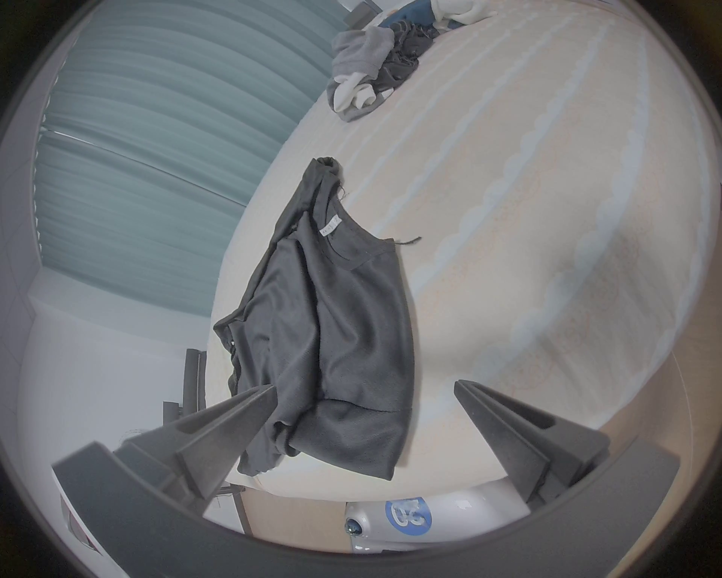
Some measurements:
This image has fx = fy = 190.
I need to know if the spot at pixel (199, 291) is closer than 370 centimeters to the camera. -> Yep.
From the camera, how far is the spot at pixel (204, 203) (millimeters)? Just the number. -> 1257
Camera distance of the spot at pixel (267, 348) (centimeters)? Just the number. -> 29.5
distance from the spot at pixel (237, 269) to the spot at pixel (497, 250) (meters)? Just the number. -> 0.813
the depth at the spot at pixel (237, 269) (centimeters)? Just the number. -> 68.5
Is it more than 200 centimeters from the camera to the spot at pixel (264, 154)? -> Nope.
